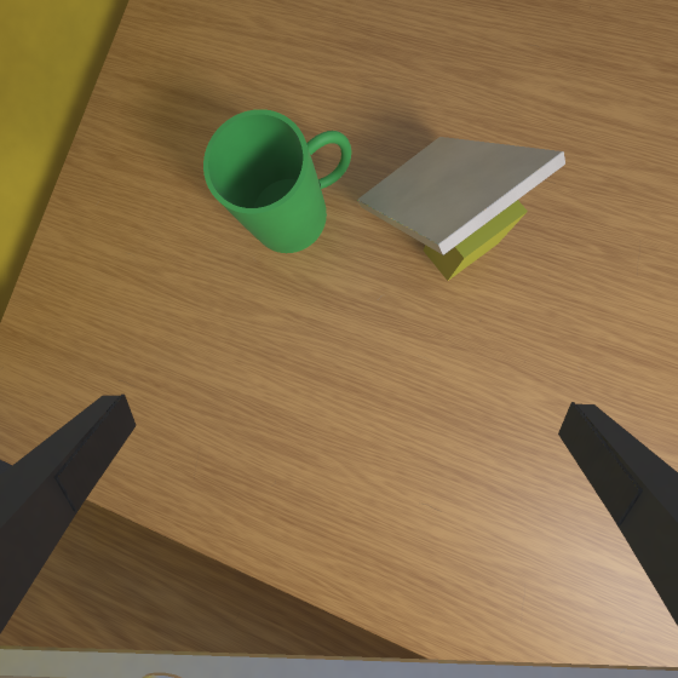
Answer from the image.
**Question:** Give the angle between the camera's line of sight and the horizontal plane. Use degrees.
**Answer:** 82

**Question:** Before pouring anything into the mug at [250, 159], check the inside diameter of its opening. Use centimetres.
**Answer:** 8.0

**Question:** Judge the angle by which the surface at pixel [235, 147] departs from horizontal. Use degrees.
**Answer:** 90

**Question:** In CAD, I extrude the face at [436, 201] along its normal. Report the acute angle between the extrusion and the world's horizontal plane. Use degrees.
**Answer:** 44

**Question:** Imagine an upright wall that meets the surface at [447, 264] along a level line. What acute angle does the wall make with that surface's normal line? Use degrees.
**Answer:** 90

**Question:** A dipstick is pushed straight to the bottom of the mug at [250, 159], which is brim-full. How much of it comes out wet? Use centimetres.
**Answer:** 10.4

